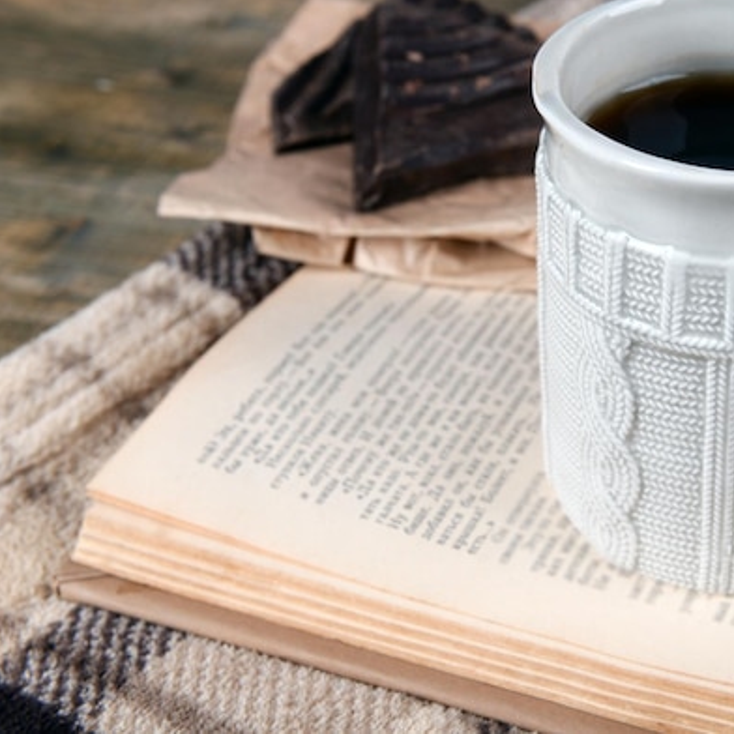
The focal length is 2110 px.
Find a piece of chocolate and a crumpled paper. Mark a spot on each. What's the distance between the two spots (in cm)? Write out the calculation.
Piece of chocolate: at (439, 96), depth: about 56.4 cm
Crumpled paper: at (324, 190), depth: about 57.2 cm
Difference in the image plane: about 4.0 cm
Depth difference = 57.2 - 56.4 = 0.8 cm
Distance = sqrt(difference in the image plane^2 + depth difference^2) = sqrt(4.0^2 + 0.8^2) = 4.1 cm
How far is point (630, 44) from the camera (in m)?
0.452
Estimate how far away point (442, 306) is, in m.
0.551
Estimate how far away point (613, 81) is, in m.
0.453
